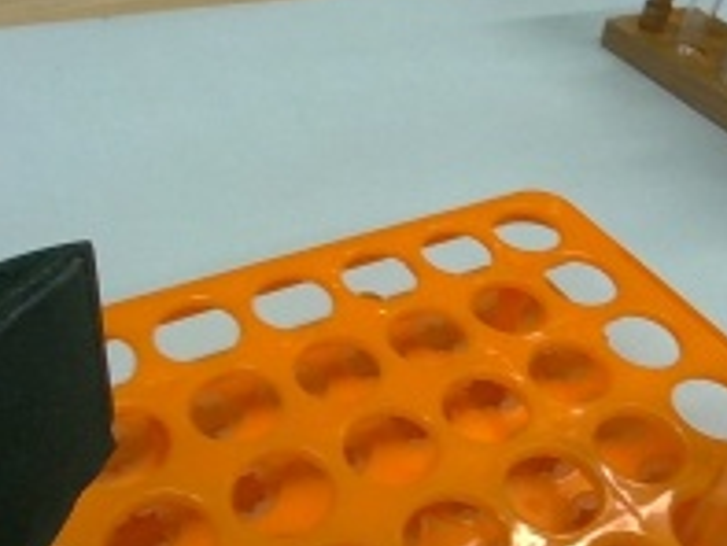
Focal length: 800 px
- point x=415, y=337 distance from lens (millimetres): 185
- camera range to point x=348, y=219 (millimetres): 292
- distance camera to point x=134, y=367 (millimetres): 169
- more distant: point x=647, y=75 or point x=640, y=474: point x=647, y=75
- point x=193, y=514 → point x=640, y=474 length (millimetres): 86
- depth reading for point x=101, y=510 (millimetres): 143
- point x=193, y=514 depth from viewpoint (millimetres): 145
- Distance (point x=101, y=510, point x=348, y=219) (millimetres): 165
